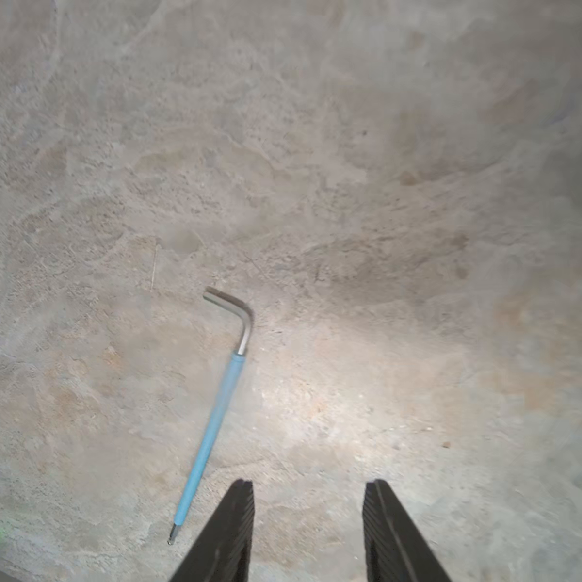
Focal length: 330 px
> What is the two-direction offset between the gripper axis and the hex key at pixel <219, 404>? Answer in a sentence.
It's 5.0 cm to the left and 3.6 cm down.
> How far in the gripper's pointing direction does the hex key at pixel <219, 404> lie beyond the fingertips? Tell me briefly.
7.1 cm along the approach axis.
